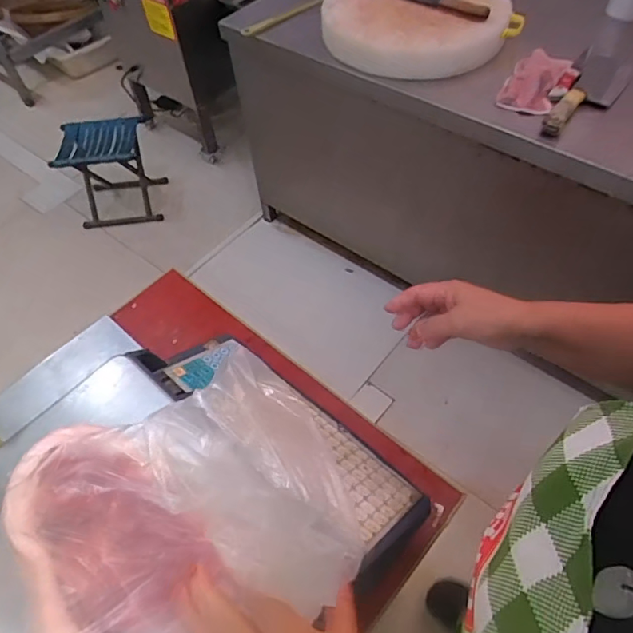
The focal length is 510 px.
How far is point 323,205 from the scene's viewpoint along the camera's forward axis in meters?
1.678

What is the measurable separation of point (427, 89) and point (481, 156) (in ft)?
0.620

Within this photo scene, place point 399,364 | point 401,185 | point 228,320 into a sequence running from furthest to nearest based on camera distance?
point 399,364 → point 401,185 → point 228,320

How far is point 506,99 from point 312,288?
3.162 ft

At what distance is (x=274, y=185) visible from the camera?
1.874 m

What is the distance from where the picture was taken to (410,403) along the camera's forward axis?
5.079ft

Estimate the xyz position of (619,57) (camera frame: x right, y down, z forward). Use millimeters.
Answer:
(684, -585, 1143)

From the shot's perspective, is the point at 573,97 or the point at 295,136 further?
the point at 295,136

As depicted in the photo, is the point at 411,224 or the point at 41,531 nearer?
the point at 41,531

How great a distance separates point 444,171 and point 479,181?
0.089m

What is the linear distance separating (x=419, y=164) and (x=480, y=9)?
36.6 centimetres

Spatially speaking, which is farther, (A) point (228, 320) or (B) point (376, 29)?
(B) point (376, 29)

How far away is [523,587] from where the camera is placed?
30.2 cm

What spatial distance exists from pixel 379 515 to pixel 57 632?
0.298 meters

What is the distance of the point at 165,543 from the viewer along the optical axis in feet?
1.283

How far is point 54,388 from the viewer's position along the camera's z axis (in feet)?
2.461

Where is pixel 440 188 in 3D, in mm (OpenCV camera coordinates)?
(319, -329, 1302)

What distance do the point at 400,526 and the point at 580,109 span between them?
3.105 ft

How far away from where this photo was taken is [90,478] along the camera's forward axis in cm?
39.5

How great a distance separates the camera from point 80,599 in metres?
0.379

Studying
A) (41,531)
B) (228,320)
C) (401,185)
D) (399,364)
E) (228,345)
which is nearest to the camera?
(41,531)

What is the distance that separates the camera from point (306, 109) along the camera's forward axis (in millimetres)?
1505

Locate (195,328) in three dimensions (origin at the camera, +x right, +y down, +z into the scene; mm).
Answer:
(-195, 19, 817)
